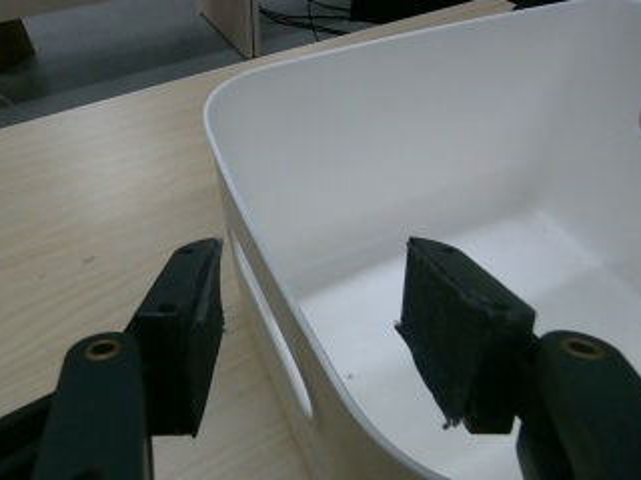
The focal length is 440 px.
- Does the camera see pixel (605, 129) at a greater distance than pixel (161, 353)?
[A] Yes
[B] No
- [A] Yes
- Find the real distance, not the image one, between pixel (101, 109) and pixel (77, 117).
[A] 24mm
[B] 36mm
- [A] 24mm
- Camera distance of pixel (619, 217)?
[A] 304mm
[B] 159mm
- [A] 304mm
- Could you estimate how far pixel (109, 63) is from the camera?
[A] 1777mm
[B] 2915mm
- [A] 1777mm
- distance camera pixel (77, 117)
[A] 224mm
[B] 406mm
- [B] 406mm
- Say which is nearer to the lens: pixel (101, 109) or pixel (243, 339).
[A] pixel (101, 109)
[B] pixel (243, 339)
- [B] pixel (243, 339)
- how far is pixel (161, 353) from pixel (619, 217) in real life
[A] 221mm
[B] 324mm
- [B] 324mm
